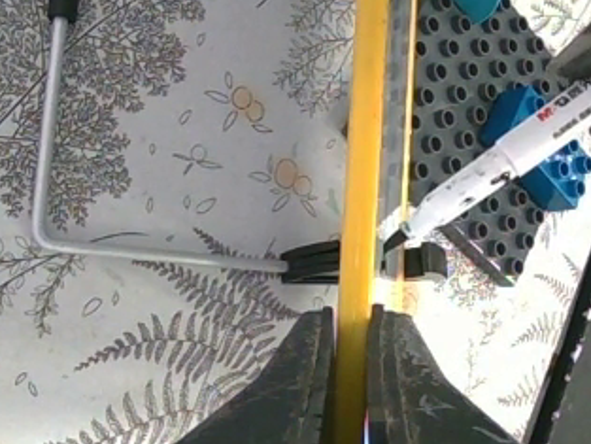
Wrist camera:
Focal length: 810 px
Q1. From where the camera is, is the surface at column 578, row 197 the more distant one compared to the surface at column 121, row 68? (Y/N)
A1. Y

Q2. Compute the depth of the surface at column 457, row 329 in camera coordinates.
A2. 40.0 centimeters

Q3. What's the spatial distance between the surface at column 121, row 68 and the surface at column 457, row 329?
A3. 20.4 centimeters

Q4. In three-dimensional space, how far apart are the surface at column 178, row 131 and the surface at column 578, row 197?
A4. 22.0 centimeters

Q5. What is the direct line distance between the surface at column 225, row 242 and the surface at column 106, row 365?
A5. 6.7 centimeters

